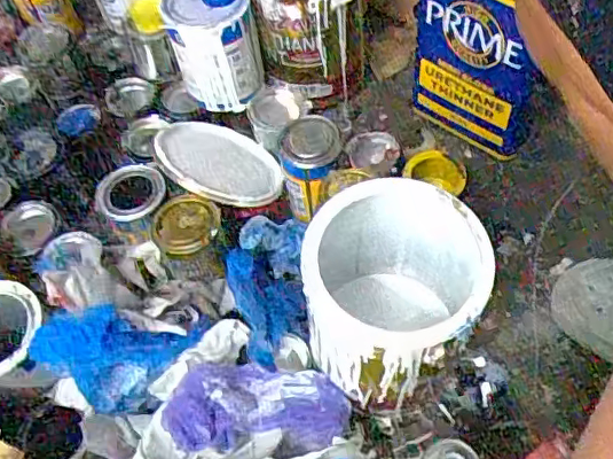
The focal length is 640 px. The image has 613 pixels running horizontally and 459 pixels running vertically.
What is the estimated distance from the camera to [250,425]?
62.0cm

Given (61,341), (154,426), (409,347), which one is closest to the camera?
(409,347)

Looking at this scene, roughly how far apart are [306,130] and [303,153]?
0.094 ft

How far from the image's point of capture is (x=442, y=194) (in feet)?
1.911

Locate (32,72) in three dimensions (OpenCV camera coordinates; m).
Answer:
(-0.349, -0.200, 0.824)

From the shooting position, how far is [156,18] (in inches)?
29.78

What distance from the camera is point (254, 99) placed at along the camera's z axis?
2.580ft

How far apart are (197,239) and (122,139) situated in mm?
218

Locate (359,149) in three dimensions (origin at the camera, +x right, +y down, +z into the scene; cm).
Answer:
(6.4, -9.6, 76.5)

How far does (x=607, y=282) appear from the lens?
683 mm

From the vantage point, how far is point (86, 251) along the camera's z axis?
64.3cm

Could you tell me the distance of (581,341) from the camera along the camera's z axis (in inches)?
27.05

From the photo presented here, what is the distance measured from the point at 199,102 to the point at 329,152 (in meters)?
0.217

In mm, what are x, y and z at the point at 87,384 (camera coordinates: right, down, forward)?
(-202, 143, 601)

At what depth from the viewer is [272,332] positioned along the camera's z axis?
2.283ft

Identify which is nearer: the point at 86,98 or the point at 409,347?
the point at 409,347

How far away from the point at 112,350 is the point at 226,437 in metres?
0.135

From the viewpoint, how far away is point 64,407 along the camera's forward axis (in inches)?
24.87

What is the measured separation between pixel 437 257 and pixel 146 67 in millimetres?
462

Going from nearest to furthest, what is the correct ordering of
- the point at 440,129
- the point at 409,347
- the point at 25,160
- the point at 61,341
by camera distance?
the point at 409,347 → the point at 61,341 → the point at 25,160 → the point at 440,129

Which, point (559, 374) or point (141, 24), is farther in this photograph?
point (141, 24)

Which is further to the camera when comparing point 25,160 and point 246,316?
point 25,160

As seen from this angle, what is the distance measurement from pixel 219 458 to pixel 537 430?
325 millimetres
